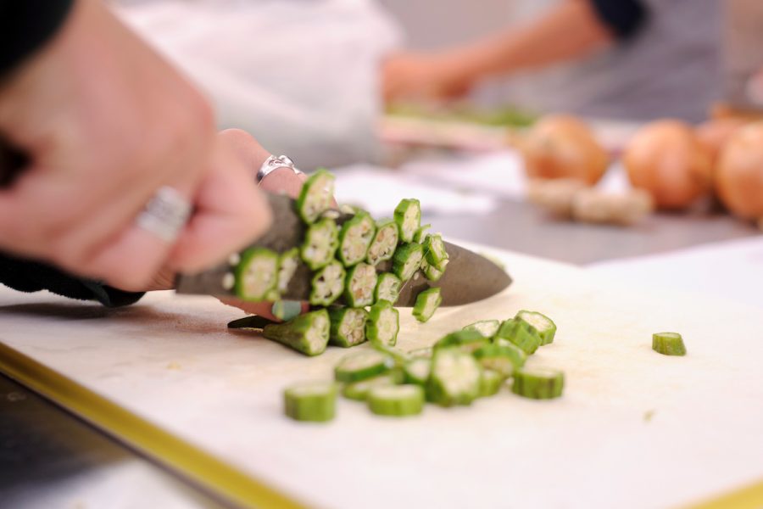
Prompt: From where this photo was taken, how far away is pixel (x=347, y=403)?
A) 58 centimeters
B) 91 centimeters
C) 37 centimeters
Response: A

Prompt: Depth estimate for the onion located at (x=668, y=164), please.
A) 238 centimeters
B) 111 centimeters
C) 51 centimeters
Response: B

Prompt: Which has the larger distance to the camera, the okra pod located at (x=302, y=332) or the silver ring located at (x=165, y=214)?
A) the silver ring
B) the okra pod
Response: B

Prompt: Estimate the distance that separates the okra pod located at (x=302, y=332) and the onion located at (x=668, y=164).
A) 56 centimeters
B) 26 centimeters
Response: A

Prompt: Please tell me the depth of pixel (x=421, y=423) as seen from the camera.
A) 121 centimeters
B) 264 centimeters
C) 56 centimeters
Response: C

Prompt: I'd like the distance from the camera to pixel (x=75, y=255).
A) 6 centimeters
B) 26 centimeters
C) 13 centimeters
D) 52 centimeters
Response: D

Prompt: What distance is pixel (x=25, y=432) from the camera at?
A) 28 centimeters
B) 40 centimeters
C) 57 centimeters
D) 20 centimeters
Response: C

